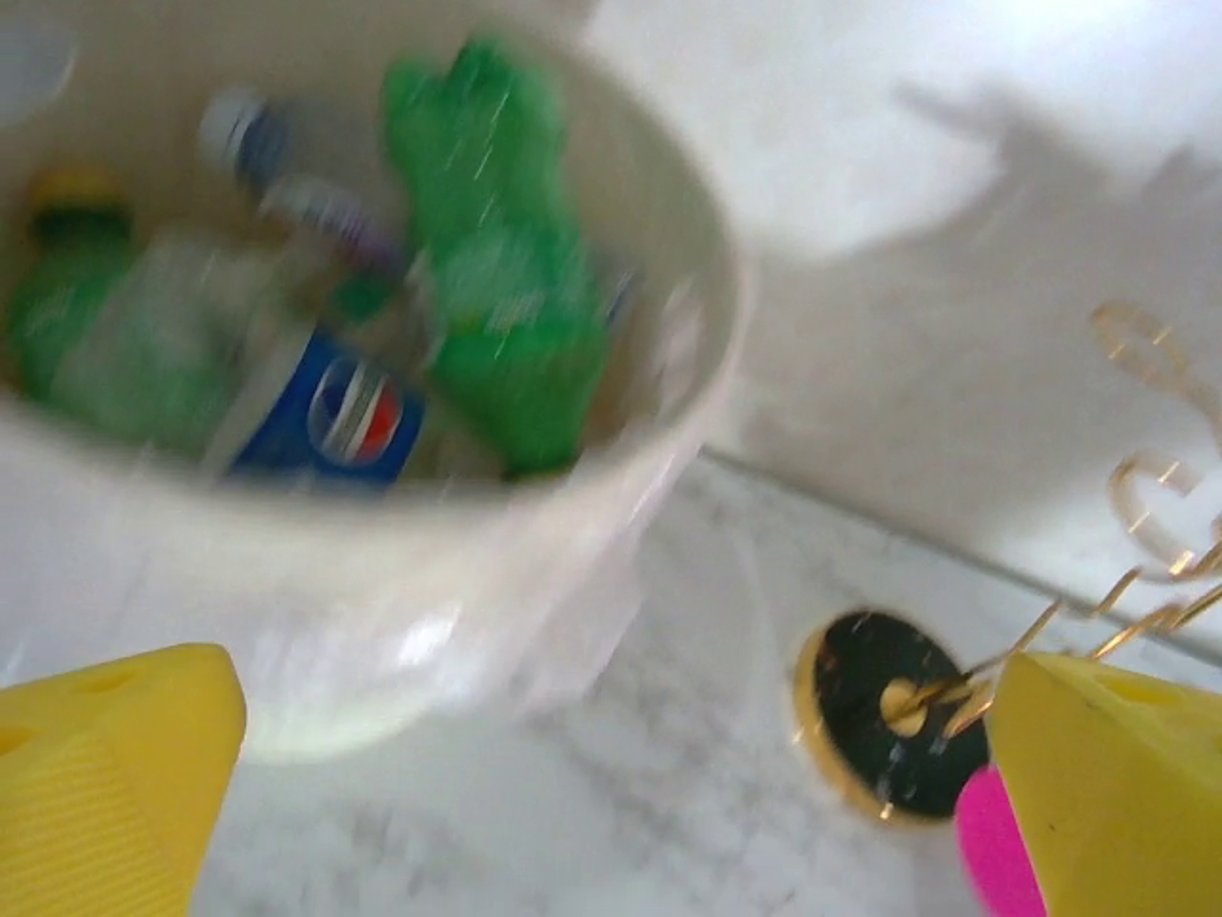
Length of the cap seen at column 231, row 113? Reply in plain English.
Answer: That's around 3.6cm.
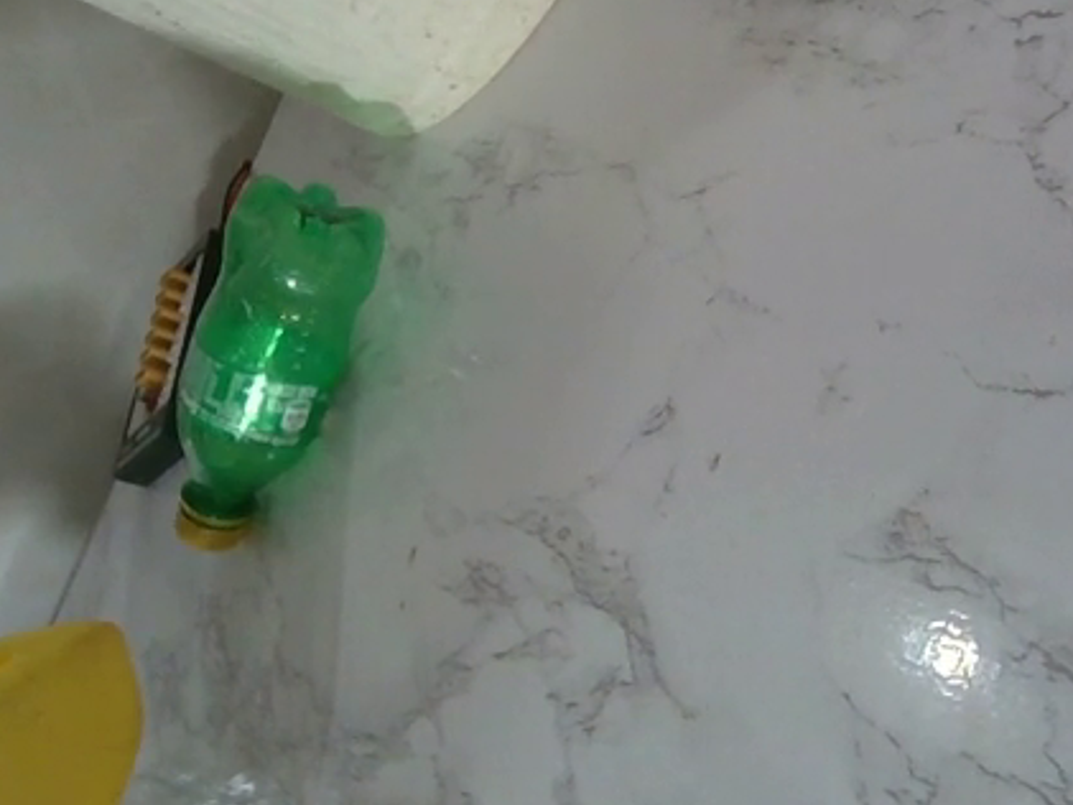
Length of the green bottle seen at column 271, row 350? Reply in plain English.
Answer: That's around 16.1cm.
